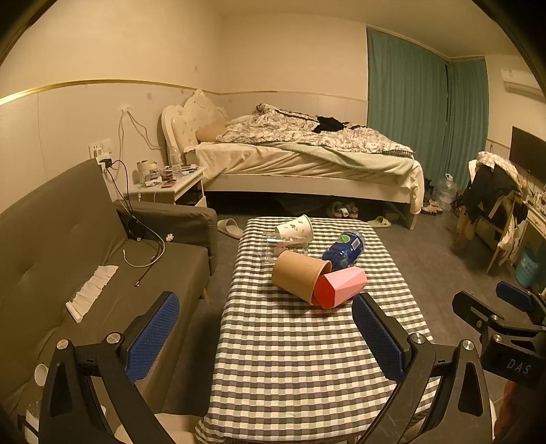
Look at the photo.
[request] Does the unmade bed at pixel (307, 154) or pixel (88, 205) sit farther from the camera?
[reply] the unmade bed at pixel (307, 154)
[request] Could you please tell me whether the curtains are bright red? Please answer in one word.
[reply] No
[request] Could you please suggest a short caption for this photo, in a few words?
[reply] Robot grippers in a cluttered bedroom
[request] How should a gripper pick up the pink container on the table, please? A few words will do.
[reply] Grip its sides gently, without crushing
